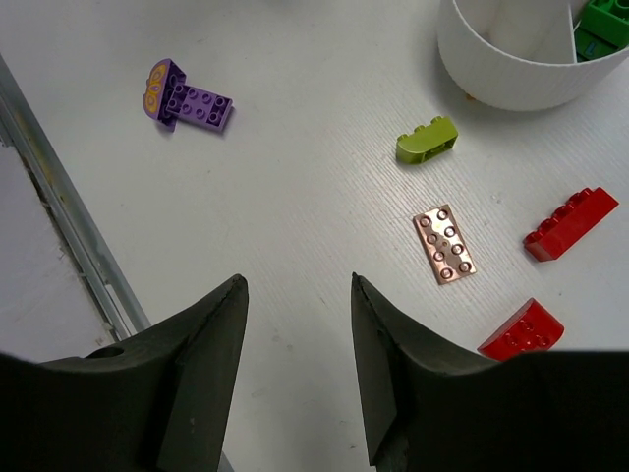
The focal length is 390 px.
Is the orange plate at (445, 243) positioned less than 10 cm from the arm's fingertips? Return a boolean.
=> False
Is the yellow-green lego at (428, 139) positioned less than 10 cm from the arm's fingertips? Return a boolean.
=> False
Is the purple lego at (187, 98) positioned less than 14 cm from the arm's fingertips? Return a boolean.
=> False
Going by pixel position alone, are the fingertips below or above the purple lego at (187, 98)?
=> Below
